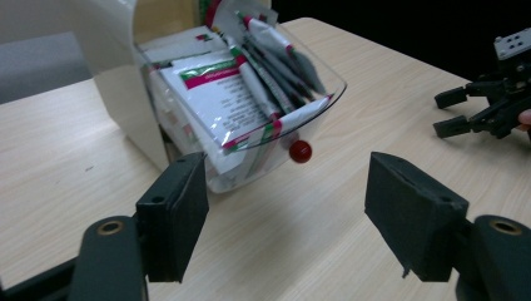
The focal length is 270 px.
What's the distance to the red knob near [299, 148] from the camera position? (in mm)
Approximately 210 millimeters.
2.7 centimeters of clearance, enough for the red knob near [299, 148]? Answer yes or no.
Yes.
